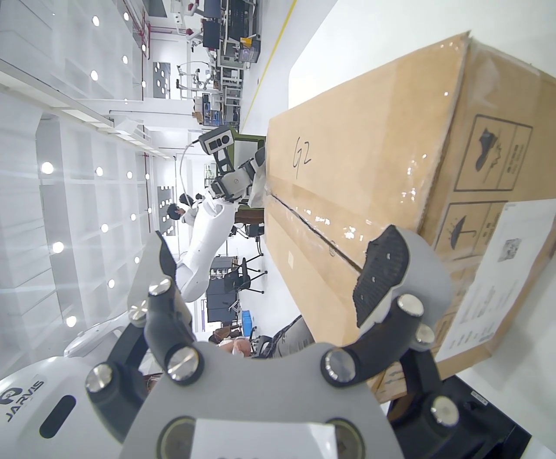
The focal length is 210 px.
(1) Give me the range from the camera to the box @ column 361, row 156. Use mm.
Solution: 122
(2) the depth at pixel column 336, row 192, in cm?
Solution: 15.1
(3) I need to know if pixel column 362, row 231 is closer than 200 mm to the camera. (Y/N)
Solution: Y
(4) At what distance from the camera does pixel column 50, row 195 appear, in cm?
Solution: 401.4
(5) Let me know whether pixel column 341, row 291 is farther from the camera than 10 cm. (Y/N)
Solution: Y
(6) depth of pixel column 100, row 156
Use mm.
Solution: 5127
